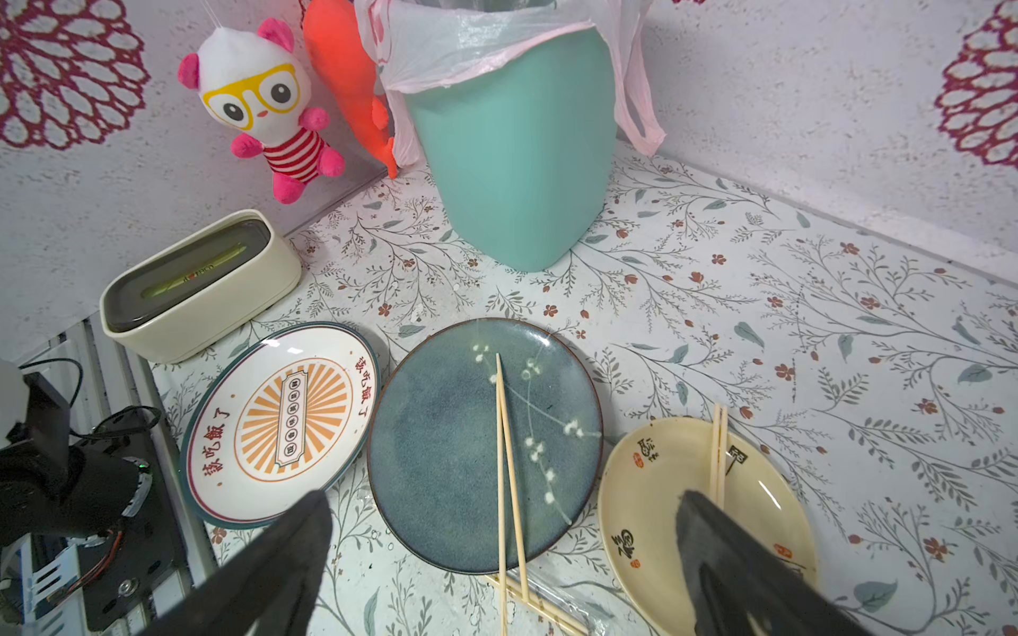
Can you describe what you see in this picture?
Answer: I see three plates, some with chopsticks on them, along with a teal bin lined with a plastic bag, a cream box with a dark top, and hanging plush toys, with dark blurry gripper fingers at the bottom edge.
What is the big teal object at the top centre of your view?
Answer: A bin lined with a plastic bag
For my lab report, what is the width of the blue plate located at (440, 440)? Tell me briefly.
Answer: The real-world width of the blue plate located at (440, 440) is close to 21 centimeters.
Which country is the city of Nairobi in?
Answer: Nairobi is in Kenya.
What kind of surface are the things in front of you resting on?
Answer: They are on a white surface with a pattern of leaves, vines and small reddish flowers.
